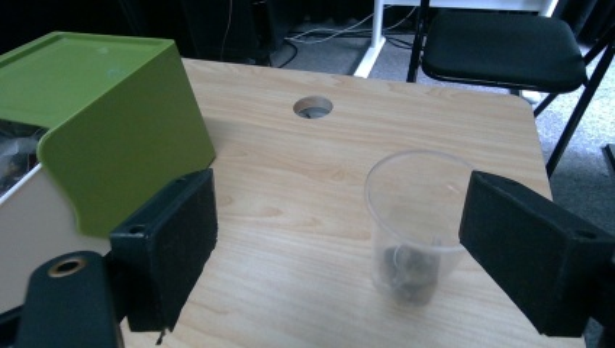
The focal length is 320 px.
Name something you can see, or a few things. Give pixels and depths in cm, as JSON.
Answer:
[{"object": "green-lidded box", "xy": [109, 118], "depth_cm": 20.7}, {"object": "counter", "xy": [290, 190], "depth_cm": 30.2}]

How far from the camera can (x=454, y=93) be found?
39.3 centimetres

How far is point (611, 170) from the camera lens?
1.060m

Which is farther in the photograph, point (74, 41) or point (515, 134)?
point (515, 134)

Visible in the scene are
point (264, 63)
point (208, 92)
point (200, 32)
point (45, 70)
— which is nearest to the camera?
point (45, 70)

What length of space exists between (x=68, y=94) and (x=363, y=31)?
78.56 inches

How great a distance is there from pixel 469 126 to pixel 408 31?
5.810 ft

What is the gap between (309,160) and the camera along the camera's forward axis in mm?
330

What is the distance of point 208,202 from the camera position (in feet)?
0.283

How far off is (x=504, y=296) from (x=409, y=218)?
0.086 meters

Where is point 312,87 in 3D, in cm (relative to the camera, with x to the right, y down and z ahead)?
(0.8, -11.7, 42.8)

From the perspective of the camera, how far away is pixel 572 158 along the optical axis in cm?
111.8

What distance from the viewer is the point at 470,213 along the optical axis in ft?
0.294

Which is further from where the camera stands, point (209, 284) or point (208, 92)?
point (208, 92)

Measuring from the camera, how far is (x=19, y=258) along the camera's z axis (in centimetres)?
17.1

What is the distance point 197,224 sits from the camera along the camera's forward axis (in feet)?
0.264

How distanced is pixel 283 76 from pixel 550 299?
1.429 feet

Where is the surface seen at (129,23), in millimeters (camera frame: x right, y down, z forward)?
(-756, -640, 1335)
